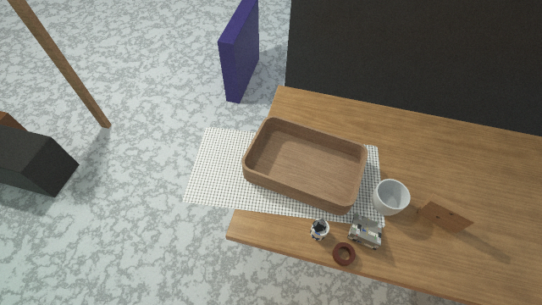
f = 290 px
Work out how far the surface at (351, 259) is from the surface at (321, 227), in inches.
4.1 inches
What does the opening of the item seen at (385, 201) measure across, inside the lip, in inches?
3.1 inches
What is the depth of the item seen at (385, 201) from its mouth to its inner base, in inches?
2.3 inches
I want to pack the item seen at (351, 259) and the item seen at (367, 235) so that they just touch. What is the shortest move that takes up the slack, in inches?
0.7 inches
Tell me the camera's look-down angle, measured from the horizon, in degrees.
56°
